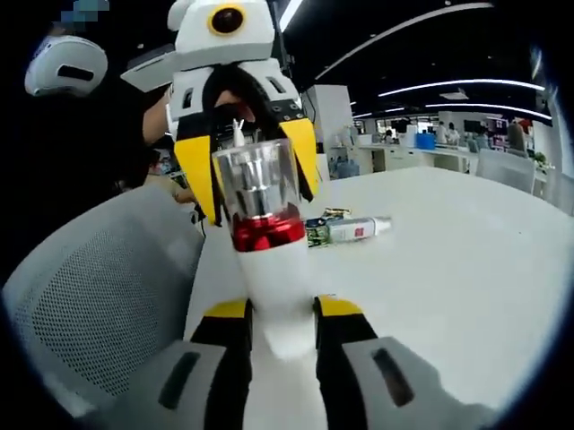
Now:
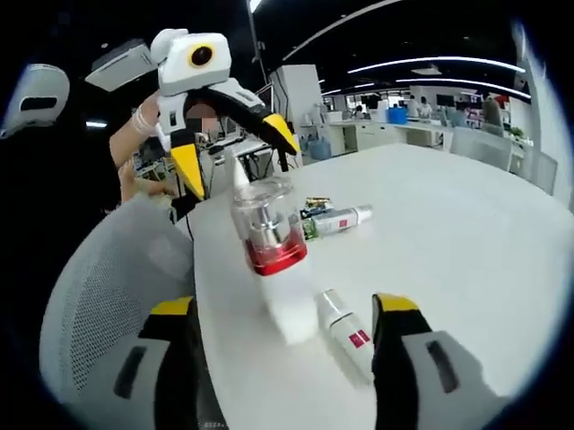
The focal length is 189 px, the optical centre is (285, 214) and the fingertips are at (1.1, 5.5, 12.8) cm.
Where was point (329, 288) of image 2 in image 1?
[332, 293]
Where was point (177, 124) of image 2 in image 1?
[191, 106]
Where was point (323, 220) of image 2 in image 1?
[338, 226]
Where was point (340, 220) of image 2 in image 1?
[356, 228]
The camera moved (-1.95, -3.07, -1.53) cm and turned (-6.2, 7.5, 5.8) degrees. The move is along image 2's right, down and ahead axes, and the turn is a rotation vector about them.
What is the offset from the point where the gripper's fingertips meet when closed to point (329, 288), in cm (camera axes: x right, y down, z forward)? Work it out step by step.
Same point in image 1: (332, 293)
Lens distortion: small
Without the rotation = (332, 293) rotated by (6.2, -7.5, -5.8) degrees = (311, 265)
Disparity in y = 265 − 288 = -23 px
Pixels from centre = 265 − 214 = 51 px
Depth = (focal length × move down − pixels from centre × move ahead) / disparity = (189 × (-3.07) − 51 × (-1.53)) / (-23) = (-580.23 − (-78.03)) / (-23) = -502.2 / (-23) = 21.8 cm
Right of the camera ≈ 5.5 cm
Down from the camera ≈ 9.3 cm
Offset = (right, down, depth) − fingertips = (5.5, 9.3, 21.8) − (1.1, 5.5, 12.8) = (4.4, 3.8, 9.0) cm
Is that point where the fingertips would close? no
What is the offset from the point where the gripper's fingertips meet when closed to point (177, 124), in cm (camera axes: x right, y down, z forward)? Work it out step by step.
Same point in image 1: (191, 106)
Lens distortion: too large to triangulate
Estimated depth ≈ 14.2 cm
Right of the camera ≈ -10.2 cm
Down from the camera ≈ -8.5 cm
Offset = (right, down, depth) − fingertips = (-10.2, -8.5, 14.2) − (1.1, 5.5, 12.8) = (-11.3, -14.0, 1.4) cm
Is that point where the fingertips would close? no
